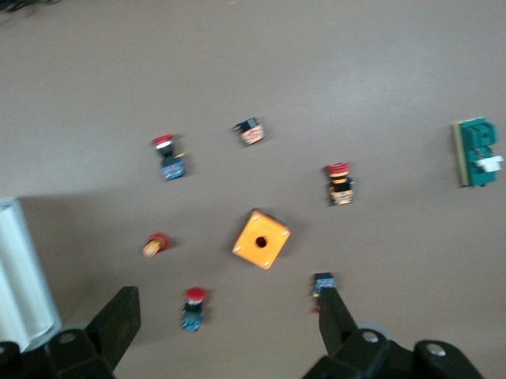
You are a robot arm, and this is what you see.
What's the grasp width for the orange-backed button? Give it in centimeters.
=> 7.4 cm
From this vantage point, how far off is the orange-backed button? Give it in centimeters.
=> 53.9 cm
